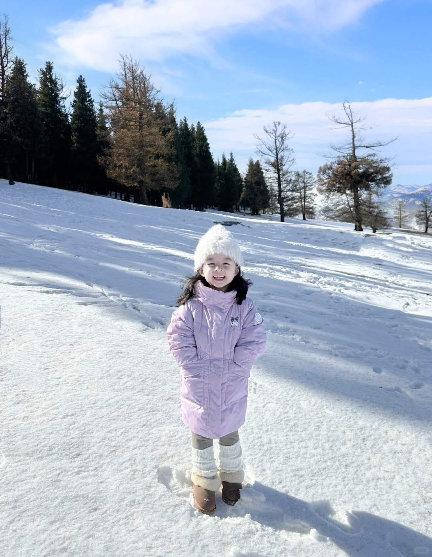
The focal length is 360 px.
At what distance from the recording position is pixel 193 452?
2.05 meters

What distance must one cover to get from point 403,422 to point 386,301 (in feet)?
15.1

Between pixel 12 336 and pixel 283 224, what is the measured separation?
58.4 ft

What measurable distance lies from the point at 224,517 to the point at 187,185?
3552 cm

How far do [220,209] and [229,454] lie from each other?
46.6 m

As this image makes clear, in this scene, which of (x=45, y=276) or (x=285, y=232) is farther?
(x=285, y=232)

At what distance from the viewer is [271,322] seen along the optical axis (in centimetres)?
484

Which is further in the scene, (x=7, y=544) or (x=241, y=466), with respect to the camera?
(x=241, y=466)

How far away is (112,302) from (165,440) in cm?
277

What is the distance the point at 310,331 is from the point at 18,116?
2847cm

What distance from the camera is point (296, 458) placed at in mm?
2305

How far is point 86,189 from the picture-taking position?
111 ft

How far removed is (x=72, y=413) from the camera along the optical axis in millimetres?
2492

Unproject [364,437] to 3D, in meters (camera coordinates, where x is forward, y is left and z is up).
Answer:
(2.55, -1.04, -1.12)

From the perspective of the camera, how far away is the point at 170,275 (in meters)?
7.03

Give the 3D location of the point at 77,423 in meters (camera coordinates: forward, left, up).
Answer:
(2.41, 0.92, -0.97)

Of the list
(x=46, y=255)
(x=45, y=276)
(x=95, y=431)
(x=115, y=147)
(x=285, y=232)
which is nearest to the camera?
(x=95, y=431)

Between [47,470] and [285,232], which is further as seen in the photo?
[285,232]

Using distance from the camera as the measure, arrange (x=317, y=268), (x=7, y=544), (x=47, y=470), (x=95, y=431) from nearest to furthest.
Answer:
(x=7, y=544) → (x=47, y=470) → (x=95, y=431) → (x=317, y=268)

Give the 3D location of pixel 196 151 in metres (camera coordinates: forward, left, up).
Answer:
(40.69, 2.22, 14.25)

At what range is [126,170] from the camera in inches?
1014

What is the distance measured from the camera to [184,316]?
77.9 inches

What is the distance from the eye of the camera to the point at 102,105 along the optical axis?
25672mm
